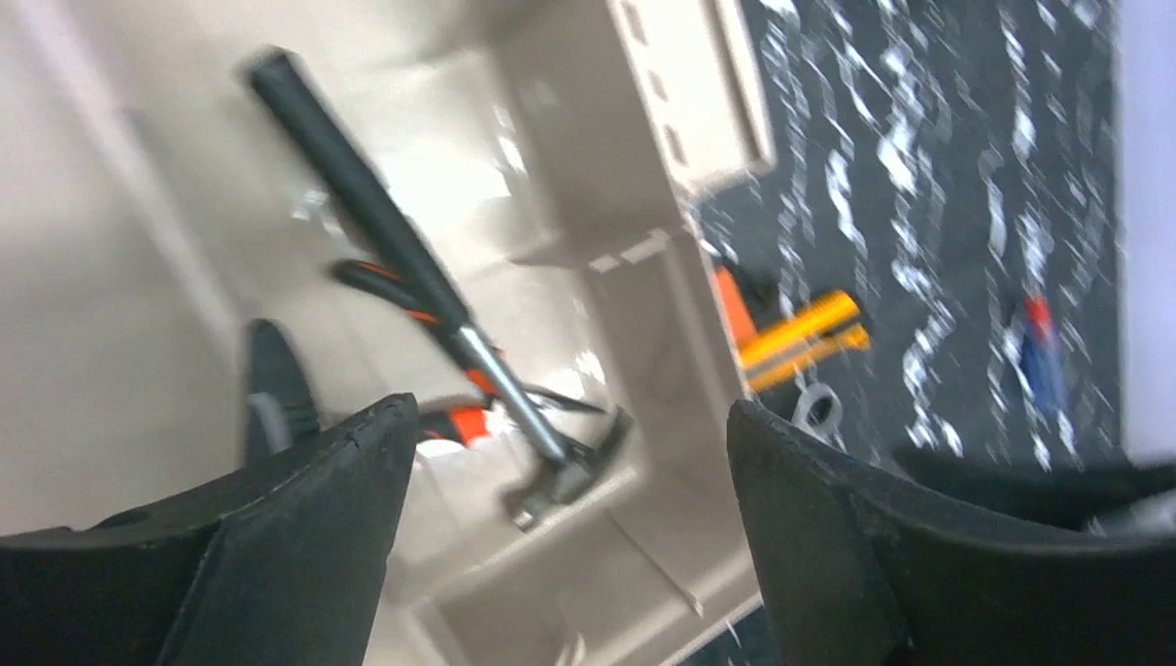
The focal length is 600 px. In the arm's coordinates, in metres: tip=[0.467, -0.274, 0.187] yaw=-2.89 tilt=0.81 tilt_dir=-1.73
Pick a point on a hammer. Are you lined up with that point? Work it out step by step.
Hammer: at (416, 278)
Going straight down, the gripper lands at: (457, 337)
Error right in the picture ≈ -0.017 m
Error up in the picture ≈ 0.027 m
Picture right, in the arm's axes = (cos(yaw), sin(yaw)) = (cos(-2.89), sin(-2.89)) = (-0.969, -0.249)
Picture up, in the arm's axes = (-sin(yaw), cos(yaw)) = (0.249, -0.969)
Move = error right * picture right + error up * picture up = -0.017 * (-0.969, -0.249) + 0.027 * (0.249, -0.969) = (0.023, -0.022) m
Goal = tip + move = (0.467, -0.274) + (0.023, -0.022) = (0.490, -0.296) m
Distance to move = sqrt(0.023^2 + (-0.022)^2) = 0.032 m
Lined up (within 0.02 m)? 0.032 >= 0.02, so no
